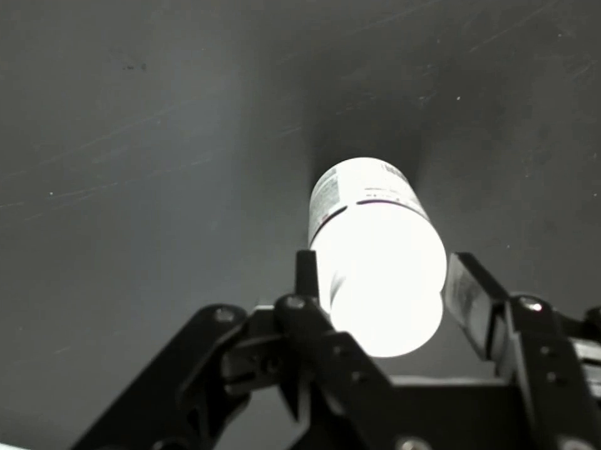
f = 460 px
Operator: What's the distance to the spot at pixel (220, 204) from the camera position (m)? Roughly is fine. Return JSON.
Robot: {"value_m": 0.26}
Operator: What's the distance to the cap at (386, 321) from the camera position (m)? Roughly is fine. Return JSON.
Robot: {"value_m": 0.16}
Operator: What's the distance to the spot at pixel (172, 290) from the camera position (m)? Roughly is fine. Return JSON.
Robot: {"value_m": 0.28}
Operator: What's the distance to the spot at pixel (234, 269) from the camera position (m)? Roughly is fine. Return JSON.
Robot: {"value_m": 0.27}
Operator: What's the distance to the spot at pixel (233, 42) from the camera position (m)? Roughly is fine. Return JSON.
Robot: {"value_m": 0.23}
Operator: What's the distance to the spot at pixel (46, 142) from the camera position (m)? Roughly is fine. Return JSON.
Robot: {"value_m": 0.25}
